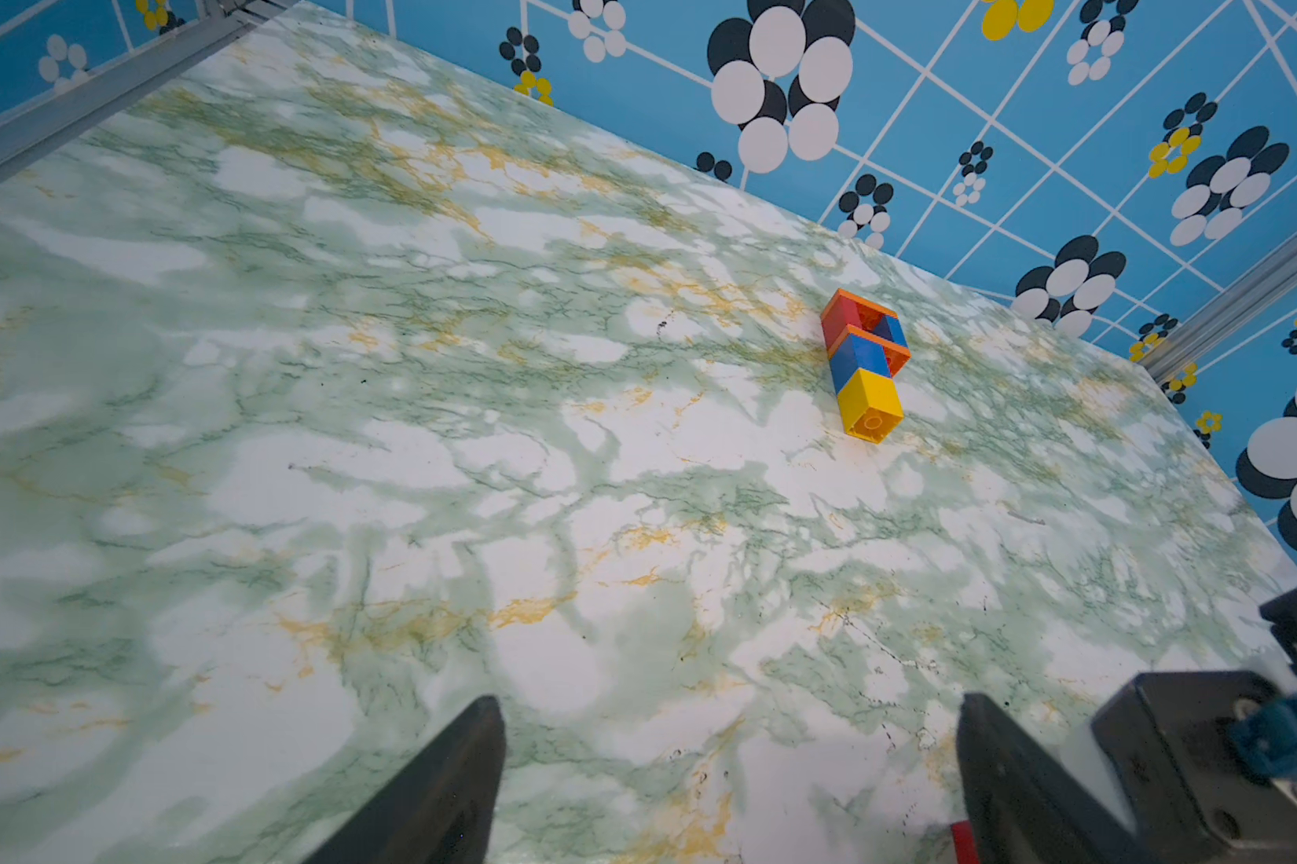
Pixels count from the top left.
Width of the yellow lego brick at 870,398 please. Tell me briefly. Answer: 5.2 cm
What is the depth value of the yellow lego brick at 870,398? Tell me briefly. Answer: The camera is 39.2 cm from the yellow lego brick at 870,398.
